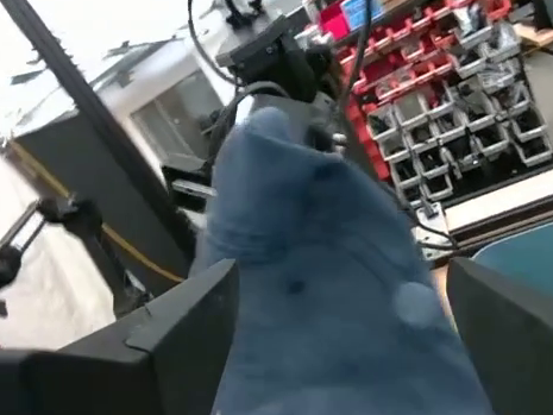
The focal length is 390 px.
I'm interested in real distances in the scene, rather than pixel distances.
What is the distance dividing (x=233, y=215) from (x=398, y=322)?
8.4cm

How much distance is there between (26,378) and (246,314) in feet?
0.452

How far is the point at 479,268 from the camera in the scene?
90 millimetres

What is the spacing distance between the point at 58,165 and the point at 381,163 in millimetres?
2254

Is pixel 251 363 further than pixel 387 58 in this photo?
No

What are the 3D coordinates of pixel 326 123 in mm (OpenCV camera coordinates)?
(35, -58, 260)

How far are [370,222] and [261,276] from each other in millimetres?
54

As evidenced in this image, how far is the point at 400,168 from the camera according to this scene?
2.416m

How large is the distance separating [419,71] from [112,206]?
7.899ft

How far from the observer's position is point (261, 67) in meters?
0.302

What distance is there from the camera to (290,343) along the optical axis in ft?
0.547

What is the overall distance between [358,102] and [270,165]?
2.396m

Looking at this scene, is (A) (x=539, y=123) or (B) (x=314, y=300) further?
(A) (x=539, y=123)

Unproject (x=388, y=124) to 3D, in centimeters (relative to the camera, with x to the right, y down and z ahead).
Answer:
(71.4, -52.9, 235.6)

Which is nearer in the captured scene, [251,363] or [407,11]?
[251,363]

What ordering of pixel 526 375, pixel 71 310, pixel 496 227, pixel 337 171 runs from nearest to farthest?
pixel 526 375
pixel 337 171
pixel 496 227
pixel 71 310

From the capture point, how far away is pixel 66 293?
2376 millimetres

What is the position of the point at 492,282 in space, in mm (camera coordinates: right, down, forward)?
(49, 17, 81)

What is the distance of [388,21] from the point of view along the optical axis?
210.3cm

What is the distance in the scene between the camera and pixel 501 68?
199.6 cm

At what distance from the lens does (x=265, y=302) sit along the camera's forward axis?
171mm

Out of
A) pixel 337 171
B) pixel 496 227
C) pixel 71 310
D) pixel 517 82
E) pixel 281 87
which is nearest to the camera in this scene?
pixel 337 171

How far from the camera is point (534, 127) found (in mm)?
2080
